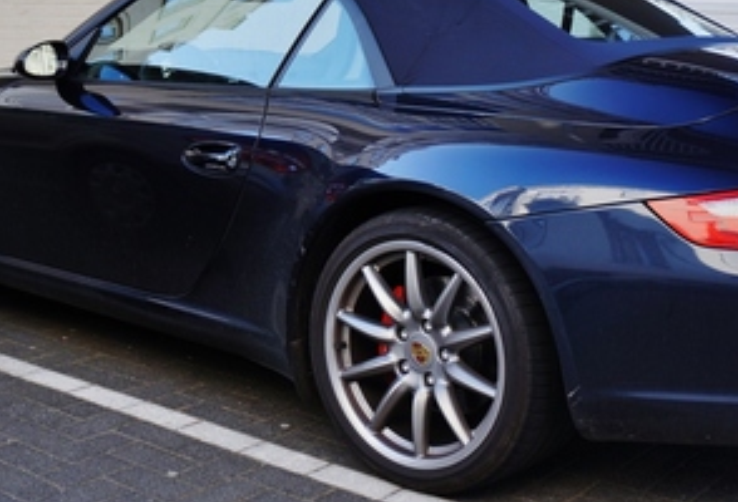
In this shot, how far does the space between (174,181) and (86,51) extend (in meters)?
0.85

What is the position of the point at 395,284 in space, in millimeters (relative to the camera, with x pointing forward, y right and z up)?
(4076, 70, -89)

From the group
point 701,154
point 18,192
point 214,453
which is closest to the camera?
point 701,154

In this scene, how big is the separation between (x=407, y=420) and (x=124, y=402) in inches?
41.0

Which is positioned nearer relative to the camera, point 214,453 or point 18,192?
point 214,453

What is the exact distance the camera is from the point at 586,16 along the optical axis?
4.46m

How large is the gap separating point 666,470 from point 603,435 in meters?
0.63

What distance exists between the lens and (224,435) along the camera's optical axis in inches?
176

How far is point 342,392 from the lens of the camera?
415 cm

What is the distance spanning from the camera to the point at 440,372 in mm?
3946

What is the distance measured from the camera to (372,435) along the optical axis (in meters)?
4.11

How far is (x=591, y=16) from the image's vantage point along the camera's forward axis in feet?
14.7

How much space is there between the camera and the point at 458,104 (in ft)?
13.3

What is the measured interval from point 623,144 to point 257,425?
4.97 ft

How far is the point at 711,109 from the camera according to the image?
3744 millimetres

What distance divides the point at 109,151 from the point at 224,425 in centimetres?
98

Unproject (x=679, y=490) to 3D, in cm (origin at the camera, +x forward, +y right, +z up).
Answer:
(412, 82, -64)

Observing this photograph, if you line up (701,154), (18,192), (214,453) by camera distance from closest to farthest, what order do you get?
(701,154), (214,453), (18,192)

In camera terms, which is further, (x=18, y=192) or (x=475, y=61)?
(x=18, y=192)

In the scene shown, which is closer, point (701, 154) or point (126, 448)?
point (701, 154)

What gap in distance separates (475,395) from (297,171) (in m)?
0.82

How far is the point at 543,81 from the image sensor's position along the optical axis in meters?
3.99

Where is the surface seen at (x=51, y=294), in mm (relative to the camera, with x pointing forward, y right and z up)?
(5261, -1098, -151)
